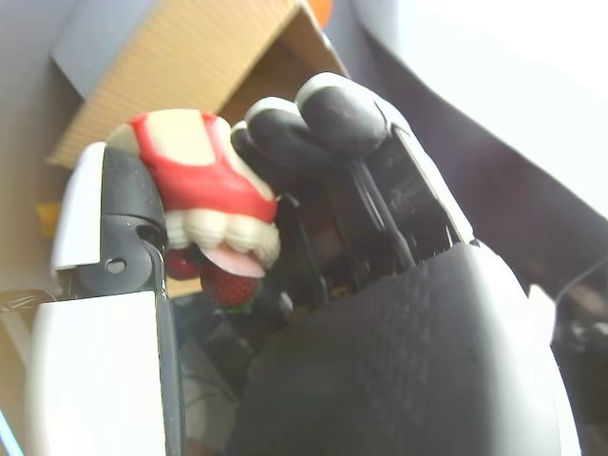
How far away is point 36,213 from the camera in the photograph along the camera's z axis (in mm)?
329

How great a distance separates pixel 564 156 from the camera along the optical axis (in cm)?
36.2

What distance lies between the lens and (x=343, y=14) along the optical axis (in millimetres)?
419

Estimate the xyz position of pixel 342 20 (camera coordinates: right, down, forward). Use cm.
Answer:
(2.4, -30.3, 42.5)

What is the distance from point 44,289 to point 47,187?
17.9 centimetres

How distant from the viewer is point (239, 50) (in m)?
0.166

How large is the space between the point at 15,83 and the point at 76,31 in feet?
0.219

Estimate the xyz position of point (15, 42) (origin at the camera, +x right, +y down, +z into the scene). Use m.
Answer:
(-0.227, -0.147, 0.220)

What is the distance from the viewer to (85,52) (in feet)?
0.724

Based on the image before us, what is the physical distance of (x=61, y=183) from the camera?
1.067 feet

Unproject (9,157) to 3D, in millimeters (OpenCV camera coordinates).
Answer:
(-283, -77, 272)

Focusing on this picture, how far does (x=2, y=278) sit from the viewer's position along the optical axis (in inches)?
14.07

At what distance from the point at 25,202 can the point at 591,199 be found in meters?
0.628

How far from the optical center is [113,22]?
0.211 metres

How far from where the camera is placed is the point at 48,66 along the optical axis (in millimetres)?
245
